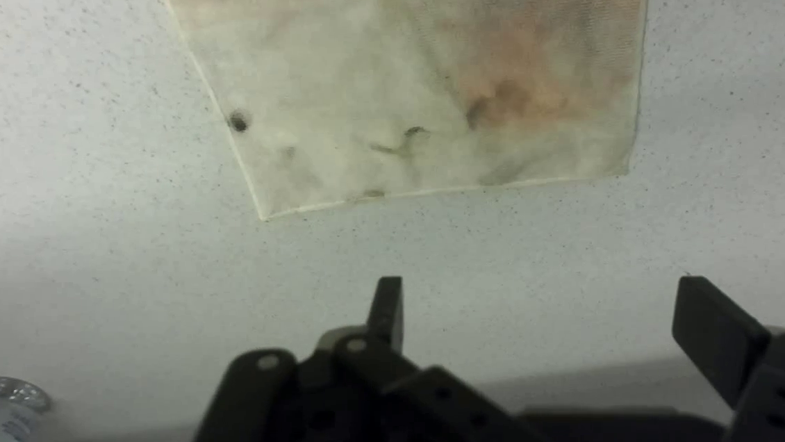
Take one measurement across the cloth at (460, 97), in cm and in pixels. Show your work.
Actual size ≈ 29.4 cm
Edges: (215, 97), (637, 97)
Apparent size = 637 - 215 = 422 px
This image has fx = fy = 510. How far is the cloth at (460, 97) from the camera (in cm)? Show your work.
Depth = focal length × actual size / apparent size = 510 × 29.4 / 422 = 35.5 cm
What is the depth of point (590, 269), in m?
0.472
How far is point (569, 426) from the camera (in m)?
0.092
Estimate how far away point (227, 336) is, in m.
0.523
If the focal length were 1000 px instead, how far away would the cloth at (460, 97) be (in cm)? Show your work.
Depth = focal length × actual size / apparent size = 1000 × 29.4 / 422 = 69.7 cm
